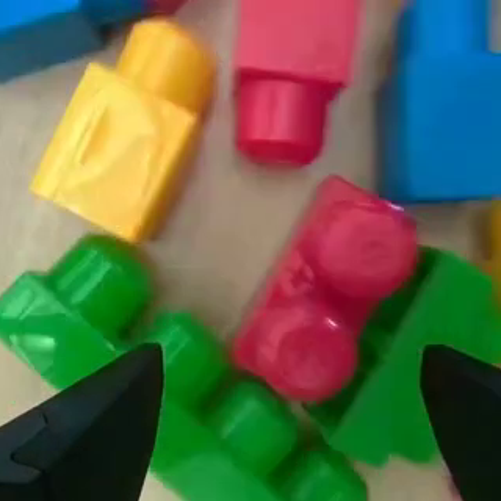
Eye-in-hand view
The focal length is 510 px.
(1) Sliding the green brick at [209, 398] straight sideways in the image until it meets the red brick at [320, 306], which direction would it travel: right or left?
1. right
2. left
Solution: 1
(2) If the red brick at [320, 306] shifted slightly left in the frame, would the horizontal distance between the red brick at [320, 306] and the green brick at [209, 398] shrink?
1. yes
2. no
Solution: 1
